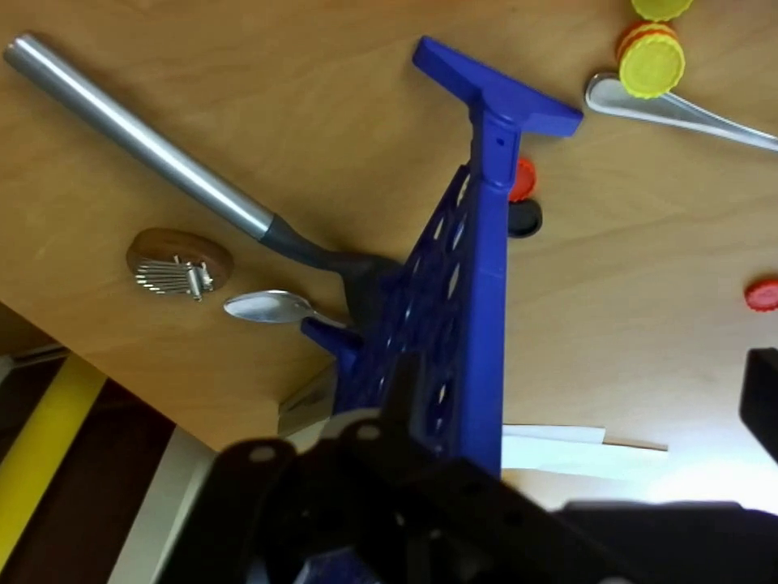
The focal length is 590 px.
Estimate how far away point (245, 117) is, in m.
0.359
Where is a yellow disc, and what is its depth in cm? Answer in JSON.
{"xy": [651, 67], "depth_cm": 30.7}
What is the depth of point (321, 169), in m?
0.386
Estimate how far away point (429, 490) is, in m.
0.091
